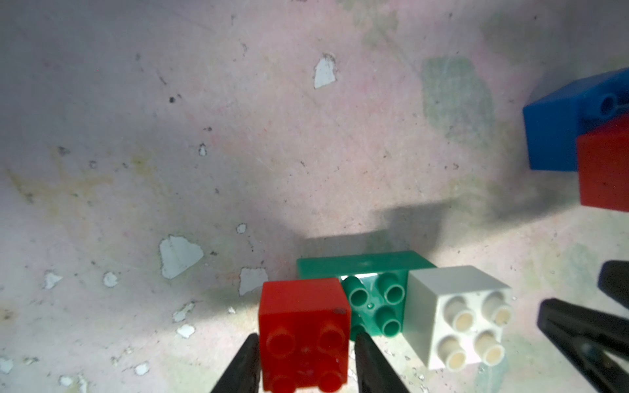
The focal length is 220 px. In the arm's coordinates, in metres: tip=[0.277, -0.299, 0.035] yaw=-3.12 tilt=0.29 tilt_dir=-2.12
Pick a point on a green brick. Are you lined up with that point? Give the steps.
Green brick: pixel (371, 295)
Spot straight below the gripper: (307, 334)
Offset right in the picture ~ 0.028 m
Offset up in the picture ~ 0.015 m
Picture right, in the arm's axes = (cos(yaw), sin(yaw)) = (cos(-3.12), sin(-3.12)) = (-1.000, -0.022)
Picture up, in the arm's axes = (-sin(yaw), cos(yaw)) = (0.022, -1.000)
Move = offset right * picture right + offset up * picture up = 0.028 * (-1.000, -0.022) + 0.015 * (0.022, -1.000) = (-0.028, -0.016) m
Goal = tip + move = (0.277, -0.299) + (-0.028, -0.016) = (0.249, -0.315) m
Distance to move = sqrt((-0.028)**2 + (-0.016)**2) = 0.032 m
Lined up (within 0.02 m)? 0.032 >= 0.02, so no
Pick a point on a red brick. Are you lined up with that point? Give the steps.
Red brick: pixel (305, 336)
Spot straight below the gripper: (307, 334)
Offset right in the picture ~ -0.004 m
Offset up in the picture ~ 0.015 m
Picture right, in the arm's axes = (cos(yaw), sin(yaw)) = (cos(-3.12), sin(-3.12)) = (-1.000, -0.022)
Picture up, in the arm's axes = (-sin(yaw), cos(yaw)) = (0.022, -1.000)
Move = offset right * picture right + offset up * picture up = -0.004 * (-1.000, -0.022) + 0.015 * (0.022, -1.000) = (0.004, -0.015) m
Goal = tip + move = (0.277, -0.299) + (0.004, -0.015) = (0.281, -0.314) m
Distance to move = sqrt(0.004**2 + (-0.015)**2) = 0.016 m
Lined up (within 0.02 m)? 0.016 < 0.02, so yes
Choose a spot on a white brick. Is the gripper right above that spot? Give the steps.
White brick: pixel (459, 316)
Spot straight below the gripper: (307, 334)
Offset right in the picture ~ 0.052 m
Offset up in the picture ~ 0.018 m
Picture right, in the arm's axes = (cos(yaw), sin(yaw)) = (cos(-3.12), sin(-3.12)) = (-1.000, -0.022)
Picture up, in the arm's axes = (-sin(yaw), cos(yaw)) = (0.022, -1.000)
Move = offset right * picture right + offset up * picture up = 0.052 * (-1.000, -0.022) + 0.018 * (0.022, -1.000) = (-0.052, -0.019) m
Goal = tip + move = (0.277, -0.299) + (-0.052, -0.019) = (0.225, -0.318) m
Distance to move = sqrt((-0.052)**2 + (-0.019)**2) = 0.055 m
Lined up (within 0.02 m)? 0.055 >= 0.02, so no
